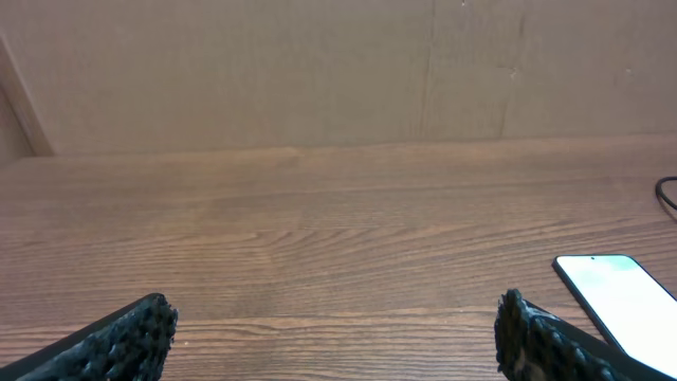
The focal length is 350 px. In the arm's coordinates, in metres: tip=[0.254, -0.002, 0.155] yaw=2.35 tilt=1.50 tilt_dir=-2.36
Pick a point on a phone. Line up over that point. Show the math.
Phone: pixel (628, 305)
Going straight down, the gripper lands: below the image
Offset right in the image ≈ 0.242 m
Offset up in the image ≈ 0.135 m
Image right, in the arm's axes = (cos(yaw), sin(yaw)) = (cos(2.35), sin(2.35)) = (-0.703, 0.711)
Image up, in the arm's axes = (-sin(yaw), cos(yaw)) = (-0.711, -0.703)
Move = offset right · image right + offset up · image up = 0.242 · (-0.703, 0.711) + 0.135 · (-0.711, -0.703) = (-0.266, 0.077) m
Goal = tip + move = (0.254, -0.002) + (-0.266, 0.077) = (-0.012, 0.075) m
Distance to move = √((-0.266)² + 0.077²) = 0.277 m
Lined up to begin with (within 0.02 m)? 0.277 ≥ 0.02, so no
